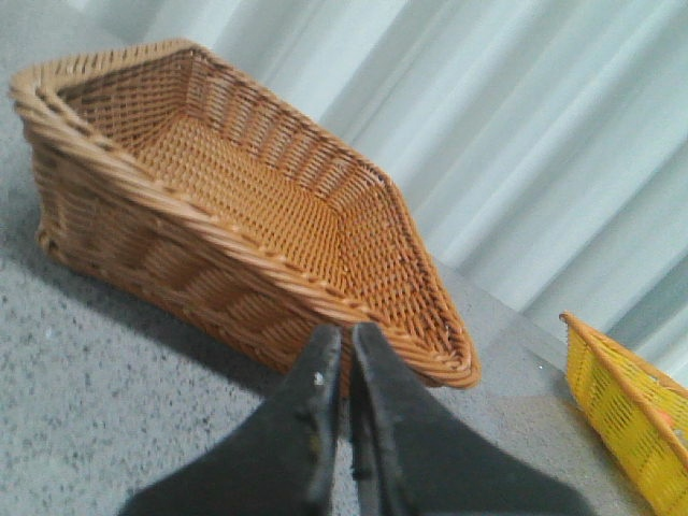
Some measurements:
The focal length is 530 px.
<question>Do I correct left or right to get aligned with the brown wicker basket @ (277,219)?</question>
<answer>left</answer>
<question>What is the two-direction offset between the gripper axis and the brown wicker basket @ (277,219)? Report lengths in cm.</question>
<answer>left by 4.7 cm and down by 5.8 cm</answer>
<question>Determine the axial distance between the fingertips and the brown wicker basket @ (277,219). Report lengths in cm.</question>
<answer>28.7 cm</answer>
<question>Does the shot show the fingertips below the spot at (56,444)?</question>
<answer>no</answer>
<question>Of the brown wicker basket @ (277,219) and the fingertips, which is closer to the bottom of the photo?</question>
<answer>the fingertips</answer>
